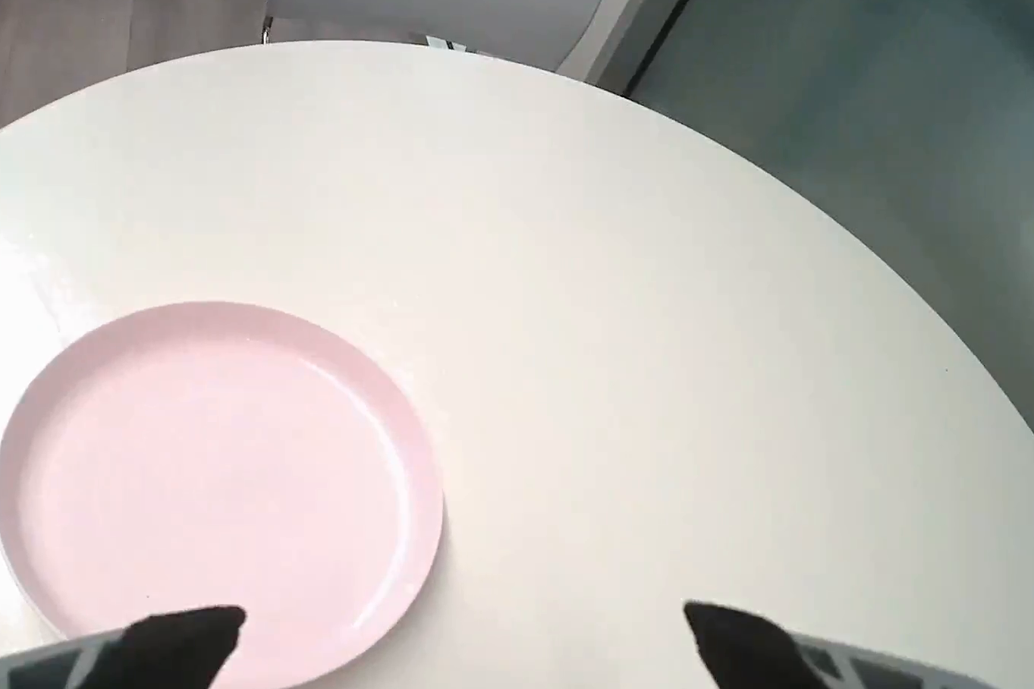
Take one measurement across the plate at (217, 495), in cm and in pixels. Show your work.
Real size ≈ 19.2 cm
Edges: (16, 407), (428, 576)
Size in the image = sqrt((428 - 16)^2 + (576 - 407)^2) = 445 px
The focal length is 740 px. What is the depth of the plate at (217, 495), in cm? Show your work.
Distance from the camera = focal length * real size / size in the image = 740 * 19.2 / 445 = 31.9 cm
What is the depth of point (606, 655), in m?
0.347
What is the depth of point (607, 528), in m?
0.388
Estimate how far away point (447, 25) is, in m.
1.060
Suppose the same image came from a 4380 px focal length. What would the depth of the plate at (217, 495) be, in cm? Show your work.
Distance from the camera = focal length * real size / size in the image = 4380 * 19.2 / 445 = 189.0 cm
